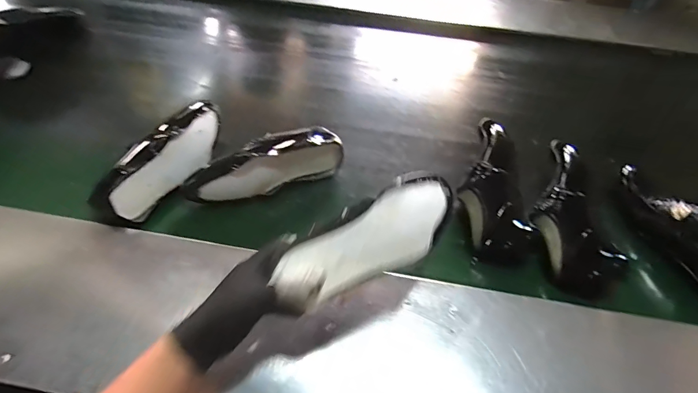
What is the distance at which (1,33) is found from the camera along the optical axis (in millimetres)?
862

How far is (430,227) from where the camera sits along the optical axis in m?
0.465

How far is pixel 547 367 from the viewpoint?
49.0 centimetres

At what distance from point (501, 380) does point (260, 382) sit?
29.0 cm

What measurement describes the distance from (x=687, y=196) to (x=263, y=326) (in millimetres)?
766

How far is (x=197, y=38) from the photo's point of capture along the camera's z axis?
1222 mm

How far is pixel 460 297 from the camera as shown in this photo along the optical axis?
1.754ft

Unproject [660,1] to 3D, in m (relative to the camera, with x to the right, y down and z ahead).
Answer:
(0.998, -0.626, 1.251)

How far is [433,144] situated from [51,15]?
96.4cm

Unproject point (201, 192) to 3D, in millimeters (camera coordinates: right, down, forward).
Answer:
(-231, -6, 610)

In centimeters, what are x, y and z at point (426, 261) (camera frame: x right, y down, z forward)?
(12.1, 10.1, 60.8)

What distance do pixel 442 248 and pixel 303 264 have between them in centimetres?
29.1

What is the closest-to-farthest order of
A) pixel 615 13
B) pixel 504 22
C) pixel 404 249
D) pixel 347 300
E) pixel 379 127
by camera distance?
pixel 404 249 < pixel 347 300 < pixel 379 127 < pixel 504 22 < pixel 615 13

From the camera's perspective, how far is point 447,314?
0.520m

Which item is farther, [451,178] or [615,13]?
[615,13]

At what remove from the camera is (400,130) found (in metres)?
0.784

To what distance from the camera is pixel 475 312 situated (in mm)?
528

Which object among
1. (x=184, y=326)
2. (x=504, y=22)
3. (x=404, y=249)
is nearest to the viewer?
(x=184, y=326)

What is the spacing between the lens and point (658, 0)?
127.2cm

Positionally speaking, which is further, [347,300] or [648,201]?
[648,201]

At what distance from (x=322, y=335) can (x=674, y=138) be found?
1046mm

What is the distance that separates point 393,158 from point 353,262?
0.354 metres

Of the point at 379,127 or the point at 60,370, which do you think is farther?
the point at 379,127
